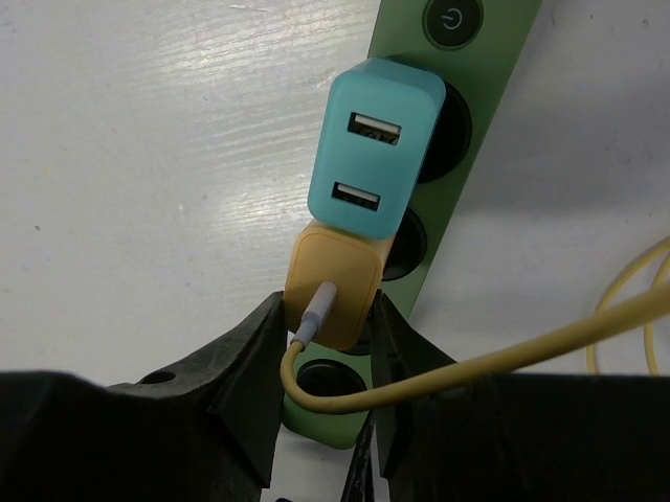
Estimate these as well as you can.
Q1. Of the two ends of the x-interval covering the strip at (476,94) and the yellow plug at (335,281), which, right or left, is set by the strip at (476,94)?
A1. right

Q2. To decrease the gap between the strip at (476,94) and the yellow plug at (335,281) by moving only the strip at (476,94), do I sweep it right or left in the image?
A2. left

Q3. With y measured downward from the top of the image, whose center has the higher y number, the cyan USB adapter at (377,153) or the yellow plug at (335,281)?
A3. the yellow plug

